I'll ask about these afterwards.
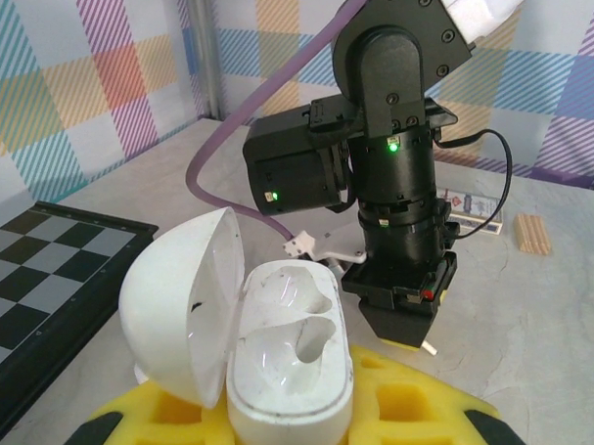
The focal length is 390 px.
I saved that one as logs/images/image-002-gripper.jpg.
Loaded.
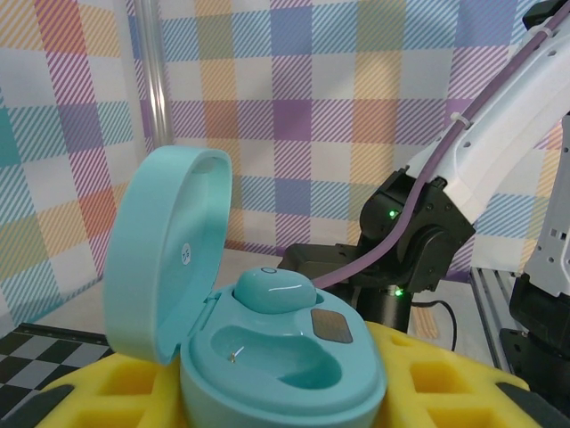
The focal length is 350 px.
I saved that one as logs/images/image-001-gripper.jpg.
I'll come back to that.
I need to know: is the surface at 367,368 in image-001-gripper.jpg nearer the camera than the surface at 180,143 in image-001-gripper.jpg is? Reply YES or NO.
YES.

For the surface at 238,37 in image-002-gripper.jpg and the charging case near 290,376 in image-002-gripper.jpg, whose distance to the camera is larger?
surface at 238,37 in image-002-gripper.jpg

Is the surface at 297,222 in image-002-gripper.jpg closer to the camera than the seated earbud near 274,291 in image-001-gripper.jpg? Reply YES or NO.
NO.

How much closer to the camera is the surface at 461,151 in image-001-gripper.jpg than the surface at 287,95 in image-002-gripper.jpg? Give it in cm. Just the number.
51.5

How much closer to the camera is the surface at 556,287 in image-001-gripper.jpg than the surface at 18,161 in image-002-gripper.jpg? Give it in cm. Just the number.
14.7

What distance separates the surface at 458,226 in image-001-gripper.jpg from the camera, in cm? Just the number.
27.4

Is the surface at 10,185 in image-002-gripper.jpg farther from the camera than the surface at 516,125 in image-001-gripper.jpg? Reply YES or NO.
YES.

